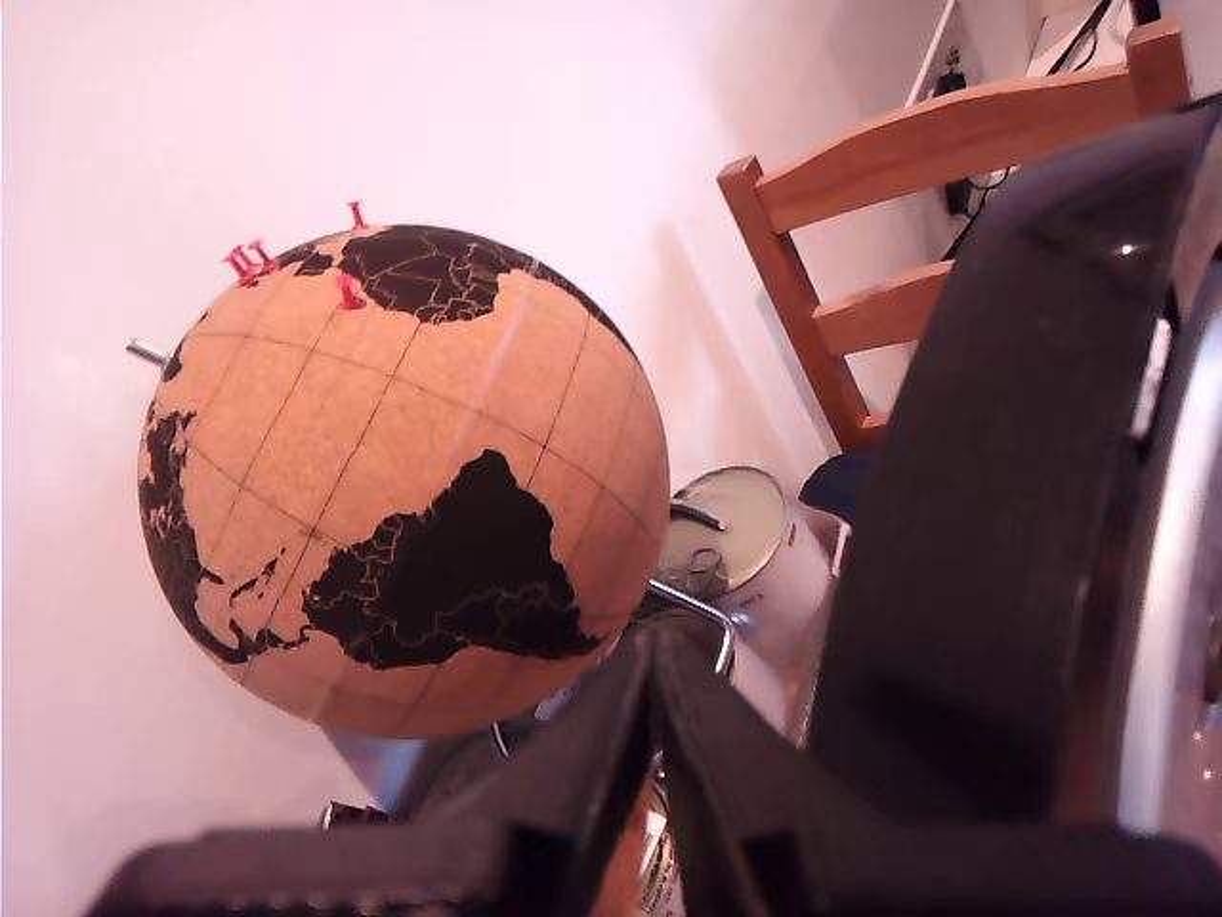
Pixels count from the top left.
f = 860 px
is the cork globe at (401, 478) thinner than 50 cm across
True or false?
True.

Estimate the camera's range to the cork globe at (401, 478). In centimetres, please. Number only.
30.8

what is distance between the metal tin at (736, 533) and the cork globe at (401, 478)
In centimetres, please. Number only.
26.0

